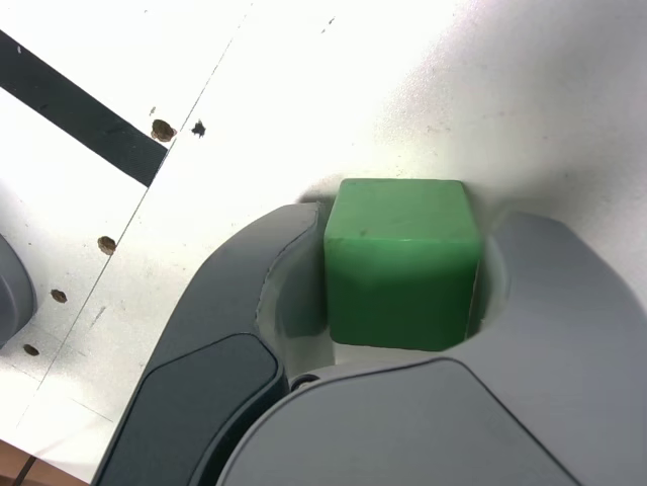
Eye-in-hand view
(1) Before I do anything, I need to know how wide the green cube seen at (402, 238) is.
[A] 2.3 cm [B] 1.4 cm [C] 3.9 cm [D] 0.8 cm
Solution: [C]
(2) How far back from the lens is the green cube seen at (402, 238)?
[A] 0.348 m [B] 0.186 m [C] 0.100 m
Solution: [C]
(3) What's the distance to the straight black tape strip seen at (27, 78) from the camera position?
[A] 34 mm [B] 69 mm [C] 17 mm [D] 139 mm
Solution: [D]
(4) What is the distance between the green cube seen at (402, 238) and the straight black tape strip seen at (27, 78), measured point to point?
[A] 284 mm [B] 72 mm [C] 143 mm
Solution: [C]
